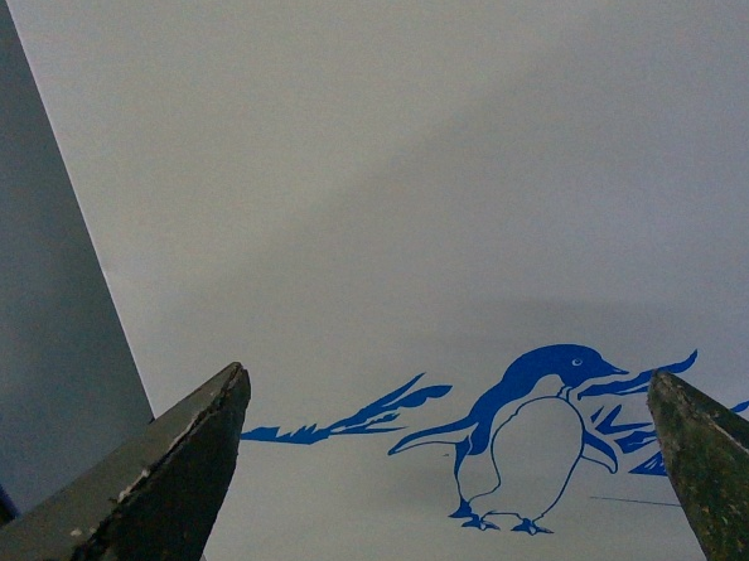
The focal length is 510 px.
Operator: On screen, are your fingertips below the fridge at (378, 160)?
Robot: yes
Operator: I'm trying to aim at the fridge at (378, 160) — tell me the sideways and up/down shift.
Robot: left by 18 mm; up by 15 mm
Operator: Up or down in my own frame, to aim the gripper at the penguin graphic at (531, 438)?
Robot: down
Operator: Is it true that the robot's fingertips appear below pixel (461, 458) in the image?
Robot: no
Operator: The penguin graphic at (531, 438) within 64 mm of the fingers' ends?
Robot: no
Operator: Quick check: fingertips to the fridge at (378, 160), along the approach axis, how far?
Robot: 106 mm
